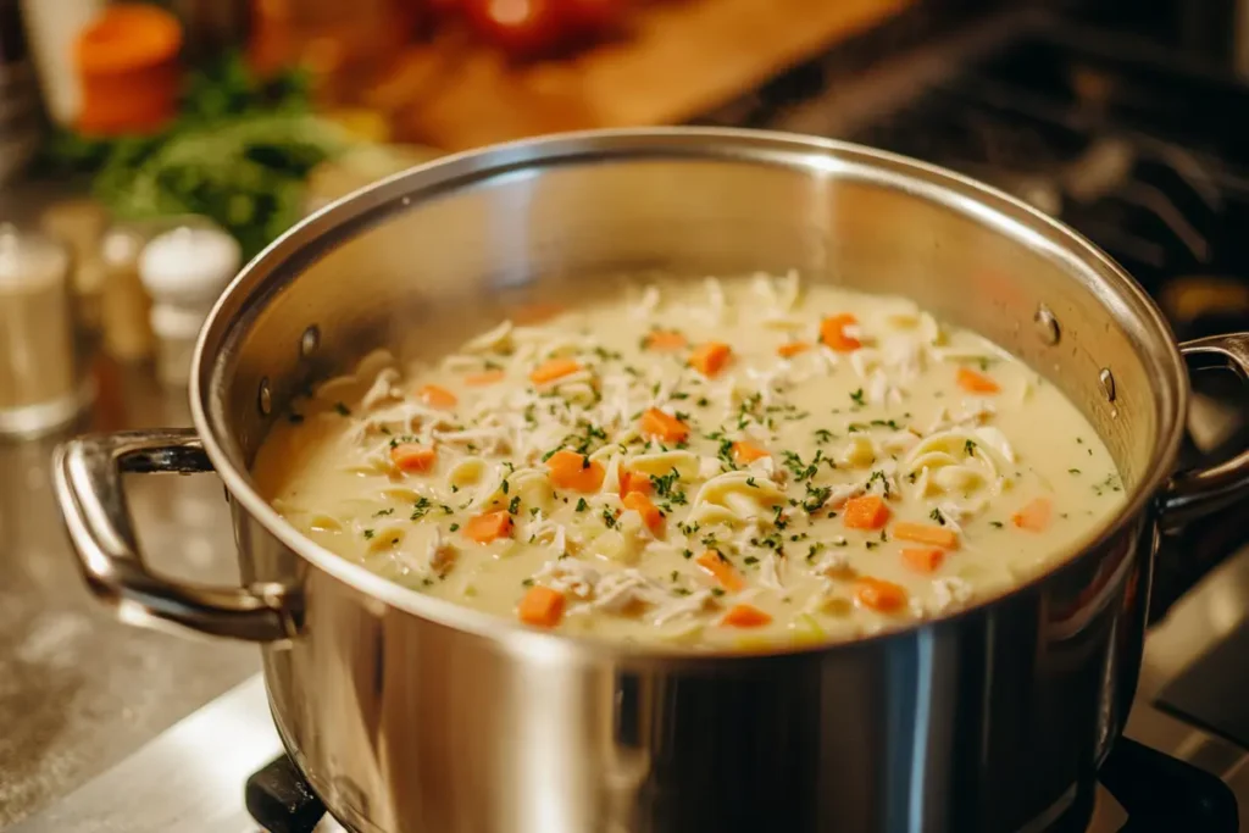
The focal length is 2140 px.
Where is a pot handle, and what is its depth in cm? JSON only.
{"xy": [120, 545], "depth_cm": 58.7}
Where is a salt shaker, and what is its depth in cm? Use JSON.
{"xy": [184, 290], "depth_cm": 89.4}
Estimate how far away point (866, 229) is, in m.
0.814
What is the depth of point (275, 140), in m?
1.019
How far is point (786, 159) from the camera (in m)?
0.800
